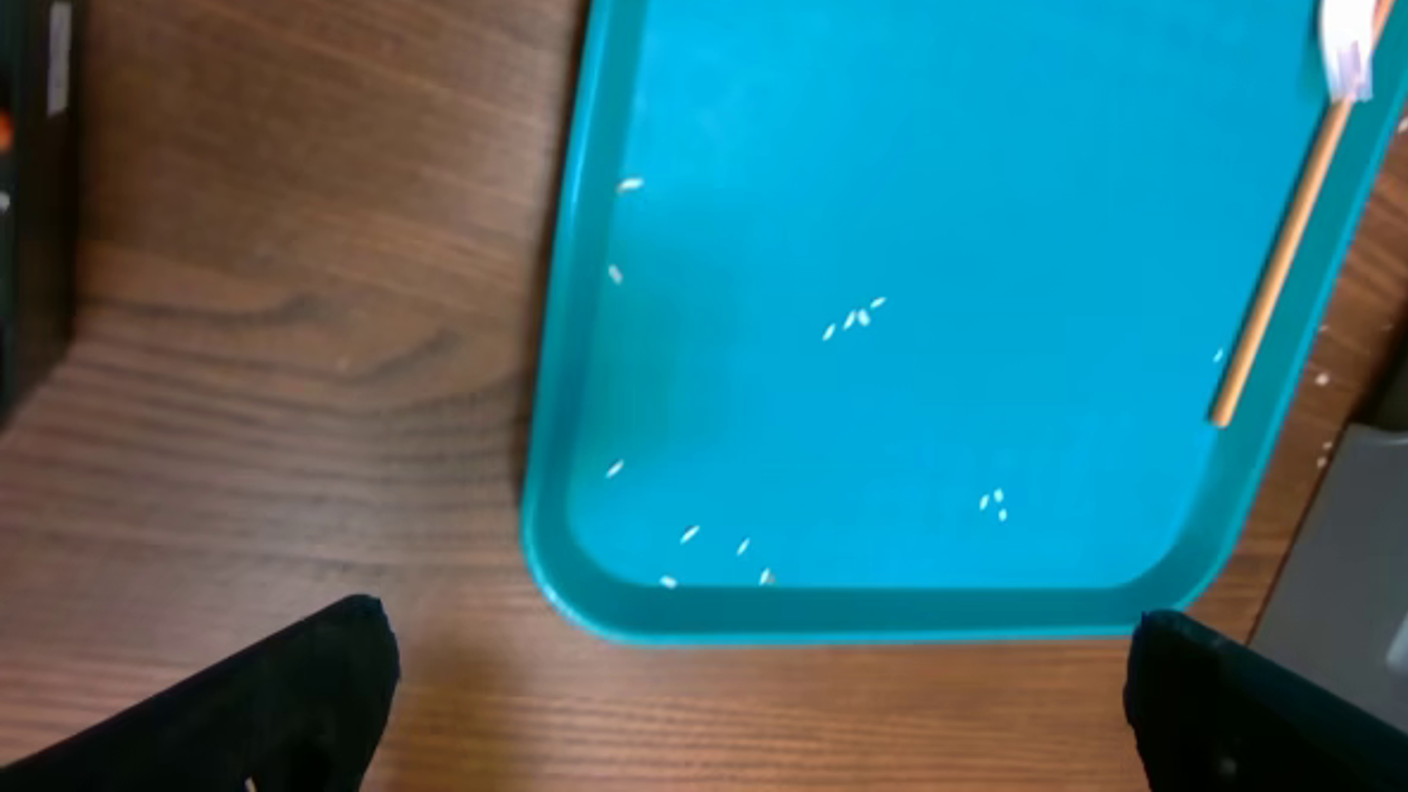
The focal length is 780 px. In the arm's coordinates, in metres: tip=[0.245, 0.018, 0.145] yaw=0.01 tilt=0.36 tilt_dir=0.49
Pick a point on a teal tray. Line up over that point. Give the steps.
Teal tray: at (969, 127)
Where the gripper would land: (599, 338)
Offset right in the picture ≈ 0.123 m
Offset up in the picture ≈ 0.064 m
Picture right, in the arm's axes = (cos(yaw), sin(yaw)) = (cos(0.01), sin(0.01)) = (1.000, 0.010)
Picture up, in the arm's axes = (-sin(yaw), cos(yaw)) = (-0.010, 1.000)
Move = offset right × picture right + offset up × picture up = 0.123 × (1.000, 0.010) + 0.064 × (-0.010, 1.000) = (0.122, 0.065) m
Target = tip + move = (0.245, 0.018) + (0.122, 0.065) = (0.367, 0.083) m
Distance to move = √(0.122² + 0.065²) = 0.138 m
Lined up before the move (within 0.02 m)? 0.138 ≥ 0.02, so no
